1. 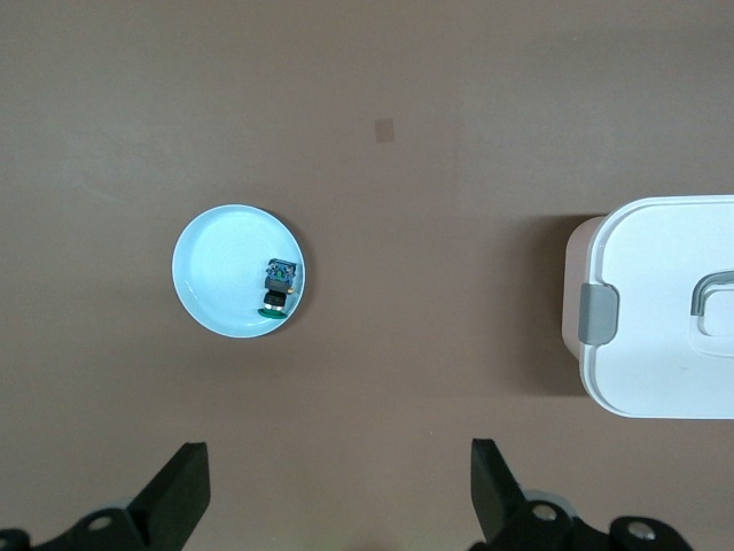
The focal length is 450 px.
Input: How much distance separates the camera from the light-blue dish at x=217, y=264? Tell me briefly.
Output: Roughly 0.618 m.
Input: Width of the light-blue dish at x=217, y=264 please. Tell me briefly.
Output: About 0.184 m across.
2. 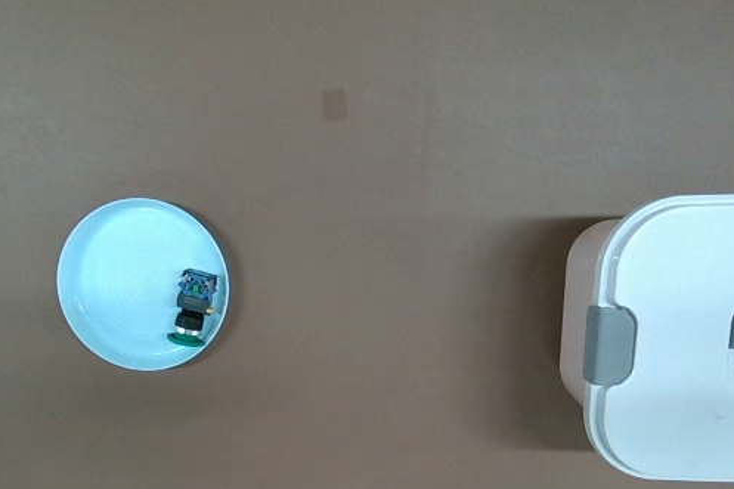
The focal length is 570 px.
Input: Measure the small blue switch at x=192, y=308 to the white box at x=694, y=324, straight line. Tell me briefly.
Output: About 0.448 m, straight-line.
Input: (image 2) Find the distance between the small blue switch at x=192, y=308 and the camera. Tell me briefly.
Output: 0.591 m.
